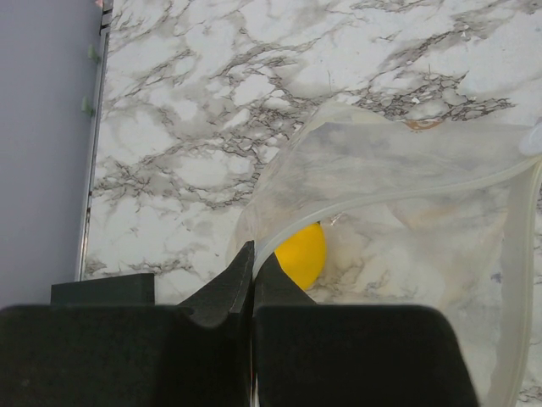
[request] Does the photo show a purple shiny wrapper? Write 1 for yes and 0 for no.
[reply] 0
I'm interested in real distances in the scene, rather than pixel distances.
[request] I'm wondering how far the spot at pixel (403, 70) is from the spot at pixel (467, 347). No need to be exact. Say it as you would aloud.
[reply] twenty-nine centimetres
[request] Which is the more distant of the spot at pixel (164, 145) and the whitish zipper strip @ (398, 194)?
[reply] the spot at pixel (164, 145)
